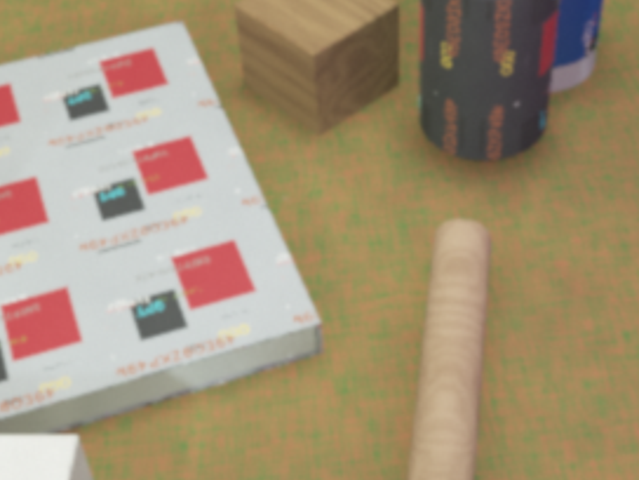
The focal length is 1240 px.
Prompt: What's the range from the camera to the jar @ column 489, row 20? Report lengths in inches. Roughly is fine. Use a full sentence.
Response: The depth of the jar @ column 489, row 20 is 21 inches.

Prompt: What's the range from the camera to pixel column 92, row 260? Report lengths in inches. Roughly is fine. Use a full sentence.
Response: The depth of pixel column 92, row 260 is 21 inches.

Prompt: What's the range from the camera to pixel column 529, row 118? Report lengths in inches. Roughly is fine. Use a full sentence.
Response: The depth of pixel column 529, row 118 is 23 inches.

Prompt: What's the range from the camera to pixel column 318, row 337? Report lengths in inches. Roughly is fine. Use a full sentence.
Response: The depth of pixel column 318, row 337 is 20 inches.

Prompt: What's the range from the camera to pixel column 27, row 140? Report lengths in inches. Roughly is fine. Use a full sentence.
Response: The depth of pixel column 27, row 140 is 24 inches.

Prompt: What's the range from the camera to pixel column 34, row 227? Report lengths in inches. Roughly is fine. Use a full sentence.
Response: The depth of pixel column 34, row 227 is 22 inches.

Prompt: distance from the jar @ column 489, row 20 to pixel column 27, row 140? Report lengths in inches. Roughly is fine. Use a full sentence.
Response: Taking depth into account, the jar @ column 489, row 20 and pixel column 27, row 140 are 9 inches apart.

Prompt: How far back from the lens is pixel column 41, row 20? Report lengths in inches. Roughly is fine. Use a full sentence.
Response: The camera is separated from pixel column 41, row 20 by 28 inches.

